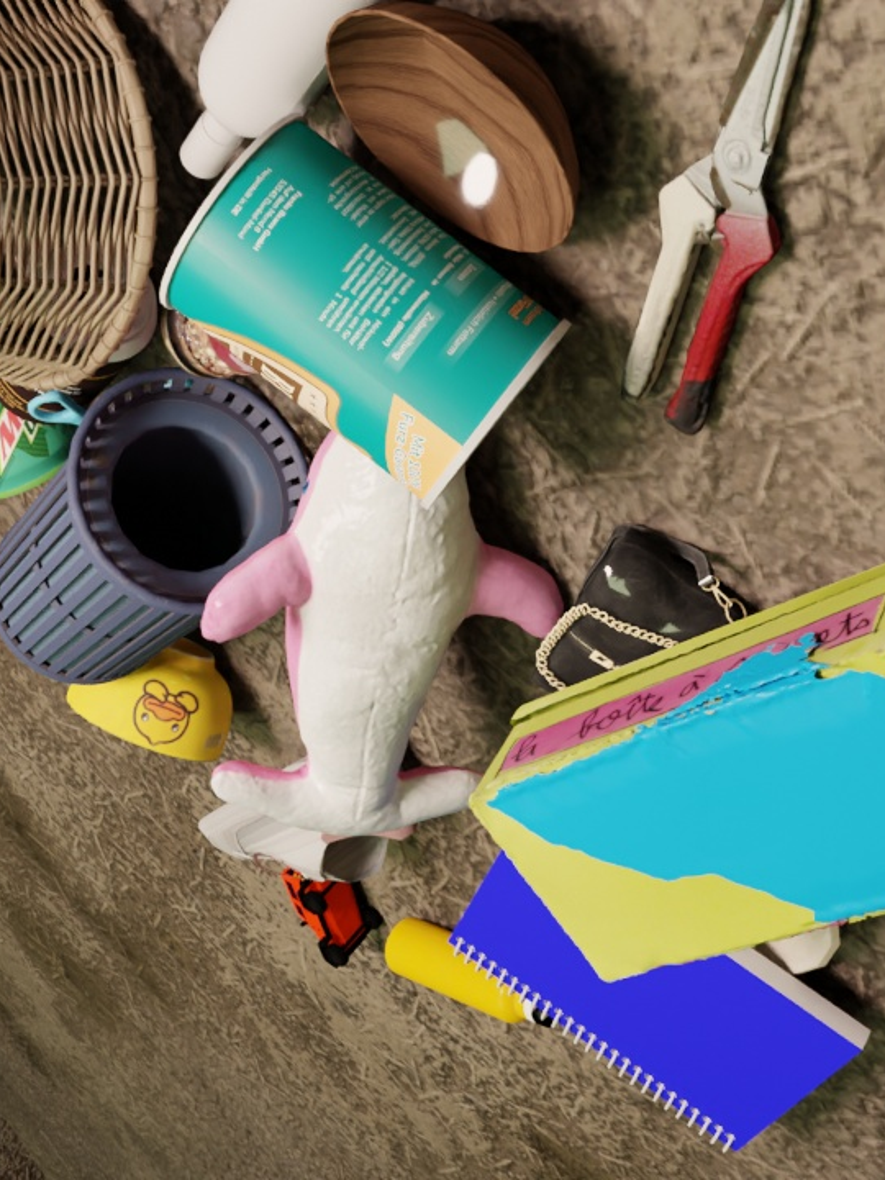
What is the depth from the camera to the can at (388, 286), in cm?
64.2
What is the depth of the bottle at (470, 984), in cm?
105.8
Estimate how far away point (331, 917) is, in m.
1.123
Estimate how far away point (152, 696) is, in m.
1.037
